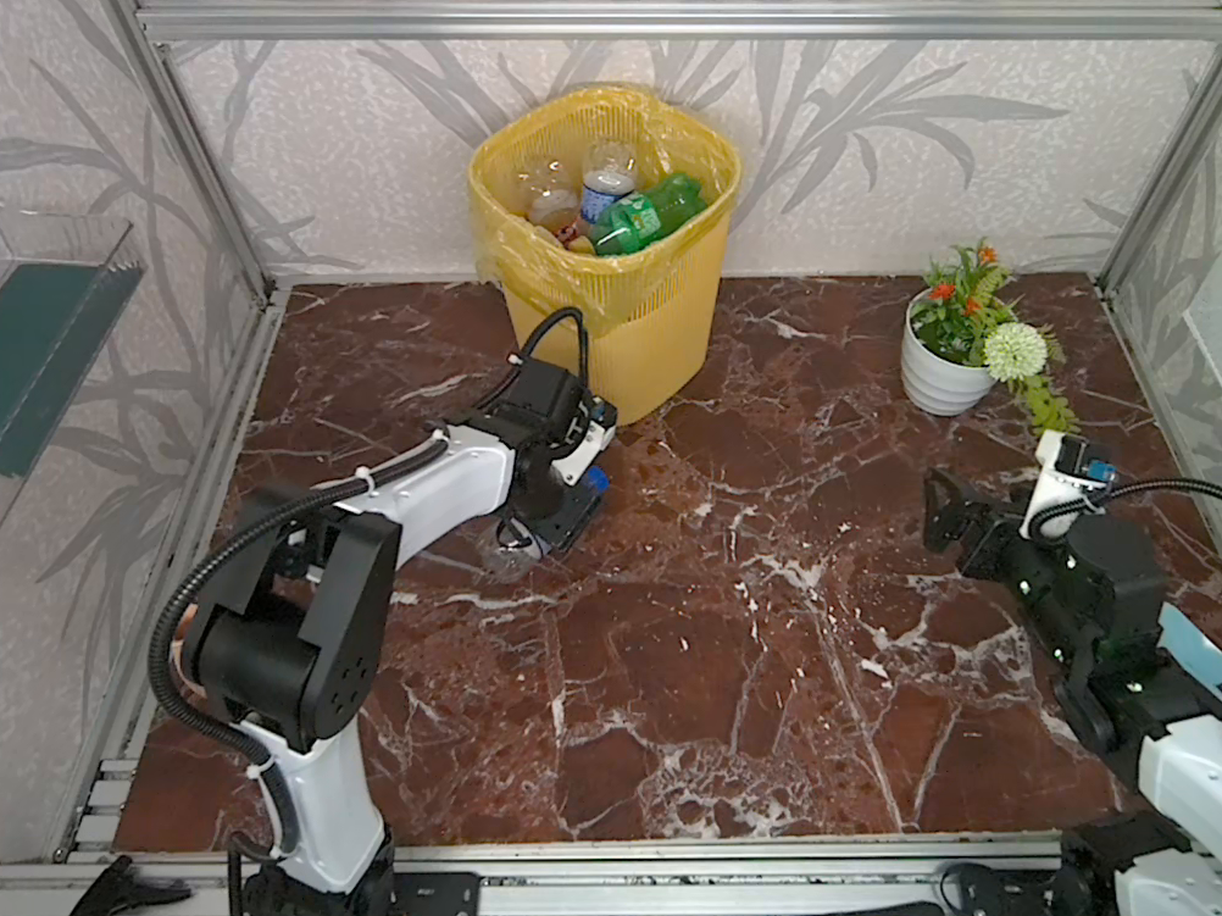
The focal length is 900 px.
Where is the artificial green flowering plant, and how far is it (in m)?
(967, 316), 0.991 m
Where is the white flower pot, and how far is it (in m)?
(944, 386), 1.029 m
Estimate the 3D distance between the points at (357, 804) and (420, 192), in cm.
75.7
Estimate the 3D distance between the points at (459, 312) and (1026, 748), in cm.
83.4
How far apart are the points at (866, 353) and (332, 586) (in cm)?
81.9
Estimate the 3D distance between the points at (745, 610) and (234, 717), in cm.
53.3
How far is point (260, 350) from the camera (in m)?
1.187
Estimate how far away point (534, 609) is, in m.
0.931
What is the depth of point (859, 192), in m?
1.170
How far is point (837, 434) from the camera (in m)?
1.078
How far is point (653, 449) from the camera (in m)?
1.062
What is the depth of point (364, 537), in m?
0.504
